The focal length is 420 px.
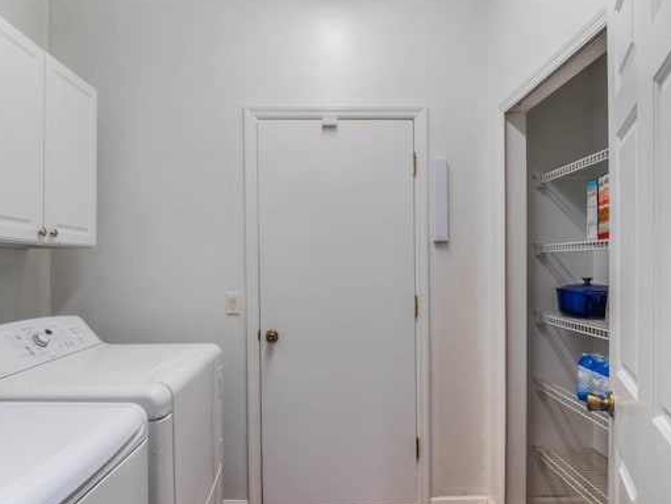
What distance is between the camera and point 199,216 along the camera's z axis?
2089 mm

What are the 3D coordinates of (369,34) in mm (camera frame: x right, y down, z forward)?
(165, -1069, 2131)

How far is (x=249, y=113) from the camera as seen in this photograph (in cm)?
209

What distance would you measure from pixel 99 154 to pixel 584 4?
2.07 m

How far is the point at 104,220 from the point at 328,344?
125 cm

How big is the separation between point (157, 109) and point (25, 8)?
27.5 inches

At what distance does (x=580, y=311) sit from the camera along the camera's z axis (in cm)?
174

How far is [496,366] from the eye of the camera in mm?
1971

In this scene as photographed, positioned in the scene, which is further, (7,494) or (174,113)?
(174,113)

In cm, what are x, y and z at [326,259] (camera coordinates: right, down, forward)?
(-4, 4, 208)

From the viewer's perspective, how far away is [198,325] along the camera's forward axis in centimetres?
206

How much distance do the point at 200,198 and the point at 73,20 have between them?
41.9 inches

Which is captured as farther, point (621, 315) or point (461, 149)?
point (461, 149)

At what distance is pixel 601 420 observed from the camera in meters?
1.74

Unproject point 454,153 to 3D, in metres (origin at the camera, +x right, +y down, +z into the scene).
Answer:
(0.59, -0.49, 2.13)

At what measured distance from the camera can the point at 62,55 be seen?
209cm

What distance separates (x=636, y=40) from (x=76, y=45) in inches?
90.9

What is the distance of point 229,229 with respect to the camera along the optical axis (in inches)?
82.3

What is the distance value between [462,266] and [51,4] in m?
2.40

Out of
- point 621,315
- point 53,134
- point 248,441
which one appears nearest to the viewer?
point 621,315

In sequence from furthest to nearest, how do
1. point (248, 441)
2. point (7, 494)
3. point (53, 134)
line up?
point (248, 441)
point (53, 134)
point (7, 494)

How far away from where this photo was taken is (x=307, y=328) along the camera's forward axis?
2071 millimetres

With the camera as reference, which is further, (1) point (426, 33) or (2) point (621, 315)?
(1) point (426, 33)
